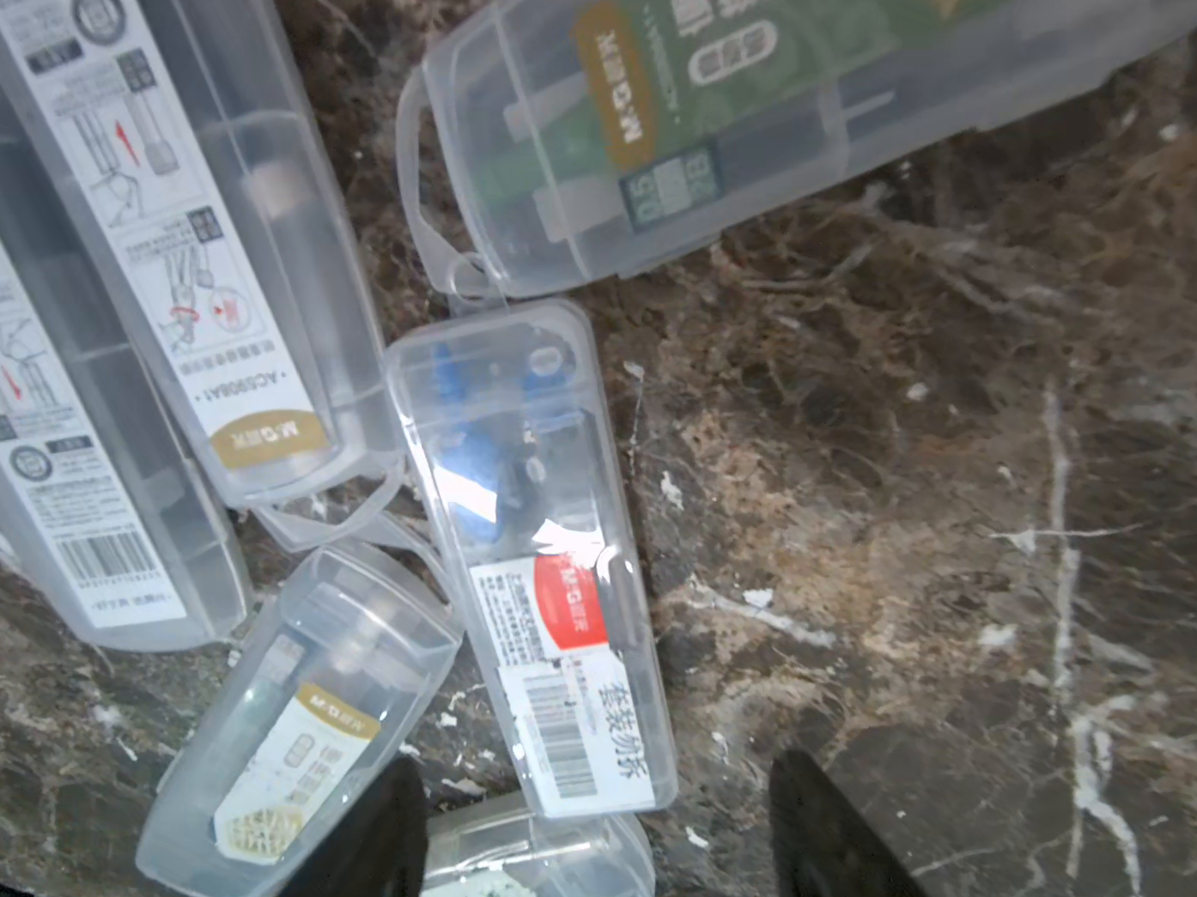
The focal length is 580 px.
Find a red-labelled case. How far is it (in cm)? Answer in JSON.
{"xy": [542, 588], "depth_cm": 12.8}
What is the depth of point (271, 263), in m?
0.104
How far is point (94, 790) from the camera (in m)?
0.189
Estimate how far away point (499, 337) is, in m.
0.110
